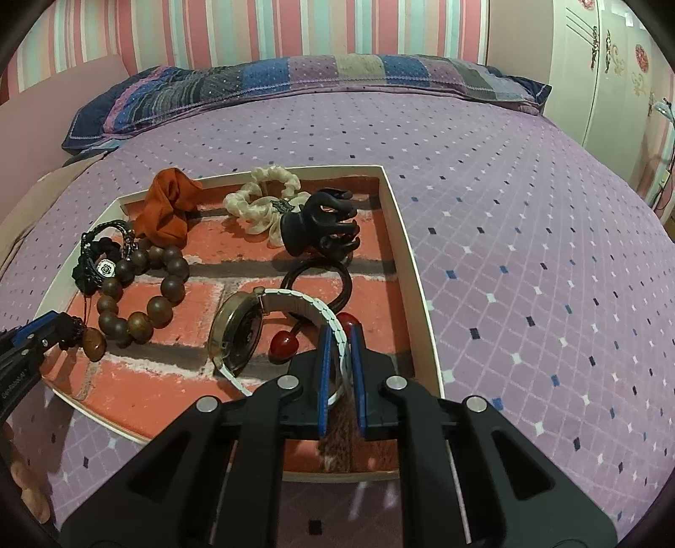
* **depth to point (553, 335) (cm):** 14.0
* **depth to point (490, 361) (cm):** 13.5
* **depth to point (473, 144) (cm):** 38.3
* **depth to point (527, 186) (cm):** 28.9
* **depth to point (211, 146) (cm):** 40.5
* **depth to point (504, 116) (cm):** 63.3
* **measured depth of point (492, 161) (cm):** 34.0
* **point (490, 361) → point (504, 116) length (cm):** 89.4
